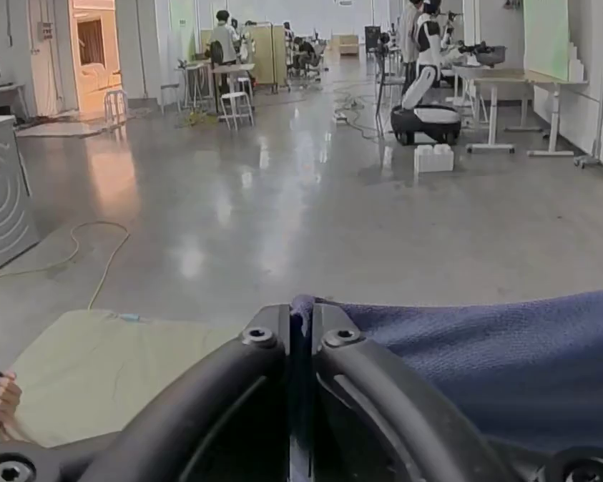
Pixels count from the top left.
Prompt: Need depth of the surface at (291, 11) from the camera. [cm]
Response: 611.2 cm.

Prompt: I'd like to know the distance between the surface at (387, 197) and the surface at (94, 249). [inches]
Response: That's roughly 79.5 in.

